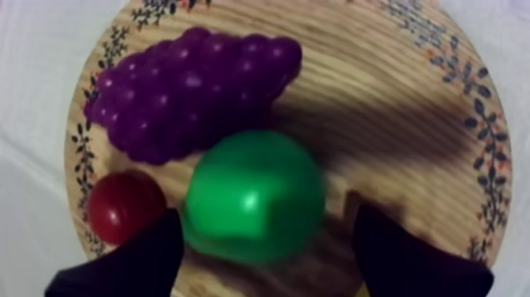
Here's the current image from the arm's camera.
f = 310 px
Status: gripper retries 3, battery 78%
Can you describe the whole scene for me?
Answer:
A round wooden plate with a painted border of dark leaves rests on a white surface. On it are a shiny purple bunch of grapes, a smooth green object and a small red one, which all look like toy fruit. Two dark gripper fingers reach in from the bottom of the view.
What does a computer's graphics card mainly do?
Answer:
It renders images for the display.
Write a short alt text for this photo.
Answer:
Purple toy grapes, a round green object and a small red one sit on a wooden plate with a leafy border.
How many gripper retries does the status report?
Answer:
3 retries
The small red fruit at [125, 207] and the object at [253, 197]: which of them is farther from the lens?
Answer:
The small red fruit
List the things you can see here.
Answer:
A bunch of purple grapes, a round green object, a small red round object, a decorated wooden plate, a white cloth and two dark gripper fingers.
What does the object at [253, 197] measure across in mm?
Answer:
~65 mm
